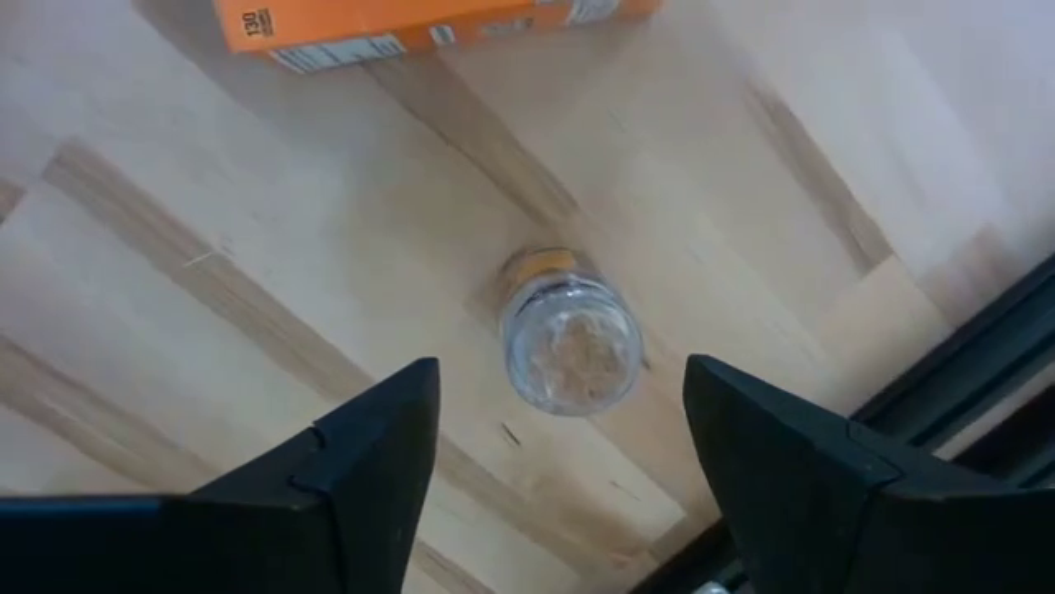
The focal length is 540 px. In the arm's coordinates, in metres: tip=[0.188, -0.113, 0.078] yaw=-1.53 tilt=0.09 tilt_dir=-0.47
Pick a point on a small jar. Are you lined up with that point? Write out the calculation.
Small jar: pixel (569, 327)
Going straight down, the gripper lands at: (558, 327)
Offset right in the picture ≈ 0.002 m
Offset up in the picture ≈ 0.000 m
Picture right, in the arm's axes = (cos(yaw), sin(yaw)) = (cos(-1.53), sin(-1.53)) = (0.041, -0.999)
Picture up, in the arm's axes = (-sin(yaw), cos(yaw)) = (0.999, 0.041)
Move = offset right × picture right + offset up × picture up = 0.002 × (0.041, -0.999) + 0.000 × (0.999, 0.041) = (0.000, -0.002) m
Target = tip + move = (0.188, -0.113) + (0.000, -0.002) = (0.188, -0.115) m
Length of the move = √(0.000² + (-0.002)²) = 0.002 m
Lined up (within 0.02 m)? 0.002 < 0.02, so yes
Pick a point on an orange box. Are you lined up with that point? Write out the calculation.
Orange box: pixel (317, 33)
Going straight down, the gripper lands at: (558, 327)
Offset right in the picture ≈ -0.060 m
Offset up in the picture ≈ 0.073 m
Picture right, in the arm's axes = (cos(yaw), sin(yaw)) = (cos(-1.53), sin(-1.53)) = (0.041, -0.999)
Picture up, in the arm's axes = (-sin(yaw), cos(yaw)) = (0.999, 0.041)
Move = offset right × picture right + offset up × picture up = -0.060 × (0.041, -0.999) + 0.073 × (0.999, 0.041) = (0.070, 0.063) m
Target = tip + move = (0.188, -0.113) + (0.070, 0.063) = (0.258, -0.050) m
Length of the move = √(0.070² + 0.063²) = 0.094 m
Lined up (within 0.02 m)? 0.094 ≥ 0.02, so no
